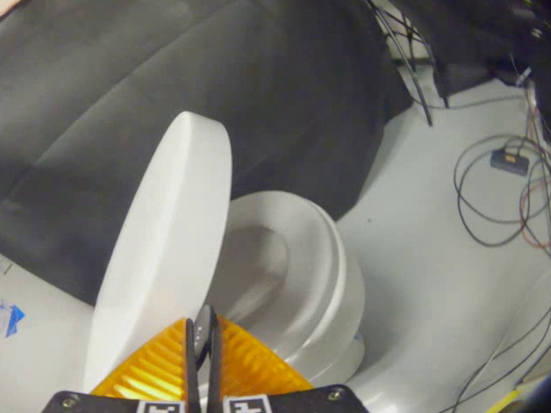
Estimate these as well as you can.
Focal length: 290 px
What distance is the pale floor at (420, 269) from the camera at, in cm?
The depth is 60.1 centimetres.
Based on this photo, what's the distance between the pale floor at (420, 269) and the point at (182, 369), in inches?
Approximately 25.2 inches.
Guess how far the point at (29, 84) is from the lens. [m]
The point at (29, 84) sits about 0.423 metres away.
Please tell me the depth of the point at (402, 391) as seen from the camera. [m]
Roughly 0.399 metres from the viewpoint.
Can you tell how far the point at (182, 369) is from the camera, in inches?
It's roughly 3.5 inches from the lens.
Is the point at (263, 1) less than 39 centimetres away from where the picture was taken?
No.
